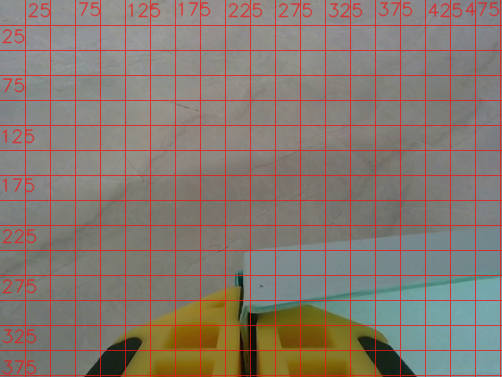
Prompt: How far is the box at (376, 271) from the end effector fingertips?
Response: 3.8cm.

